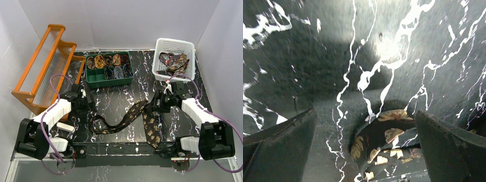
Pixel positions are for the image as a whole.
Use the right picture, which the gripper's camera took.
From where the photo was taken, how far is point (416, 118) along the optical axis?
0.147 meters

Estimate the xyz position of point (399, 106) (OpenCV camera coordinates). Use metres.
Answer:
(0.041, 0.018, 0.191)

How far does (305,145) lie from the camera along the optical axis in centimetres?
12.2

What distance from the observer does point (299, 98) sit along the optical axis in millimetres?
151

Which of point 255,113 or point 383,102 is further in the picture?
point 383,102

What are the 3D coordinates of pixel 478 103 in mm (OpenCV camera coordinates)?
(164, 18, 231)

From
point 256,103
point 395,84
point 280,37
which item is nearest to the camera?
point 280,37

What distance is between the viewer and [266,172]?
76mm

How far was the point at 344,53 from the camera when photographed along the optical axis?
0.139 metres

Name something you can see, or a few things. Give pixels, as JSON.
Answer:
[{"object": "gold-patterned dark tie", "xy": [385, 140]}]

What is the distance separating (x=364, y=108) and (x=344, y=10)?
0.319 ft

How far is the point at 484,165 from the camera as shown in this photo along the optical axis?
0.060m

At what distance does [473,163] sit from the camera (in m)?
0.066

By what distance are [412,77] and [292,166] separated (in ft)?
0.439

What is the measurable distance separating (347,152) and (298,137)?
11.1cm

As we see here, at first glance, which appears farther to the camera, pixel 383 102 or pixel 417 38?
pixel 383 102

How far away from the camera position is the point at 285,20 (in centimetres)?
11.6

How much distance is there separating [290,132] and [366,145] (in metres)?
0.094
